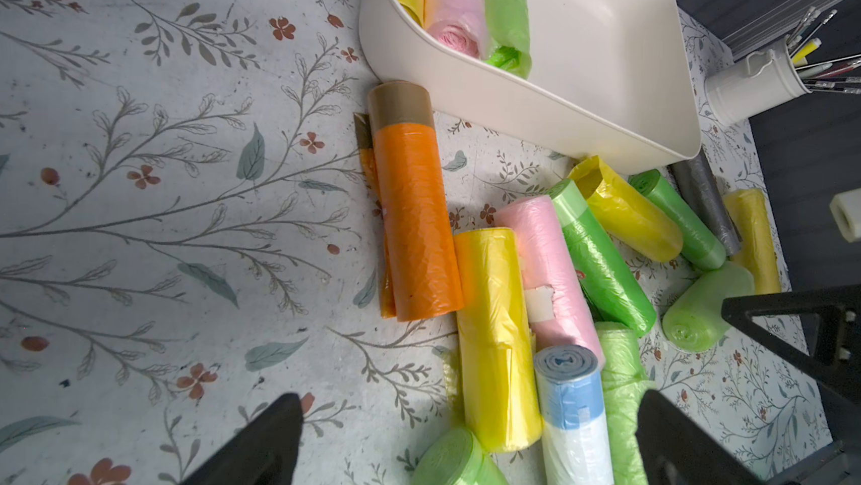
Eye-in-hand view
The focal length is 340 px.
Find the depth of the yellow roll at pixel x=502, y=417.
Roughly 0.207 m.
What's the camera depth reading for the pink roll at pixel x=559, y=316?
Depth: 0.248 m.
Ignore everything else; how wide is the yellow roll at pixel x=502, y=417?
About 0.046 m.
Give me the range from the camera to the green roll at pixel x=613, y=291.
It's roughly 0.297 m from the lens.
